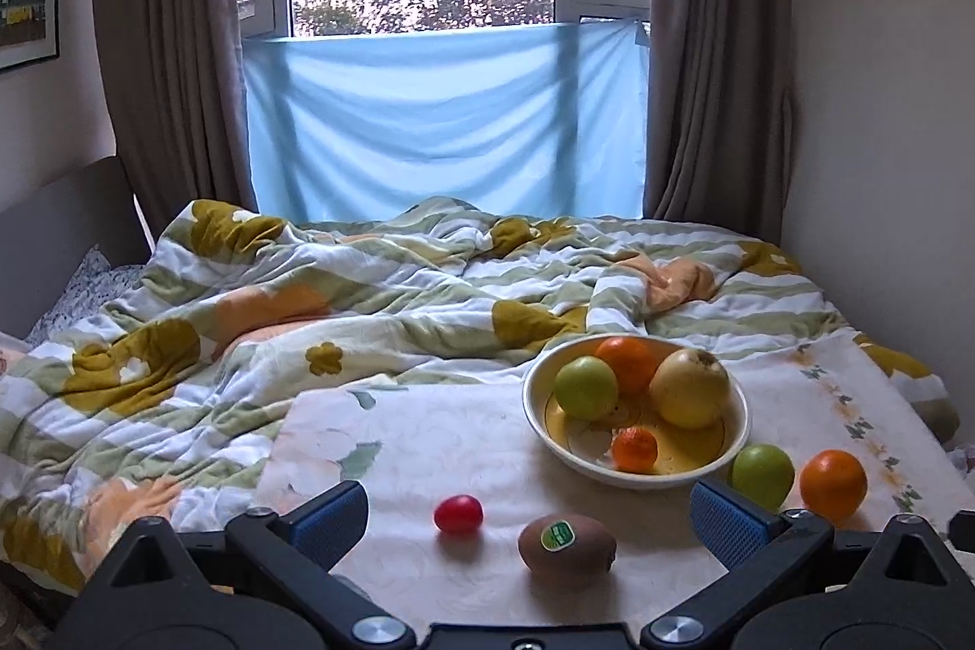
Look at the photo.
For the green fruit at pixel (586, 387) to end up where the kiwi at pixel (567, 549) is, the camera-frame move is 2.4 centimetres left, 9.5 centimetres down and 12.2 centimetres back.
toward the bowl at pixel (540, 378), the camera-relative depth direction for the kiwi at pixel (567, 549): farther
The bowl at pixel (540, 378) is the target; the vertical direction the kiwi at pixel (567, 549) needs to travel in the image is up.
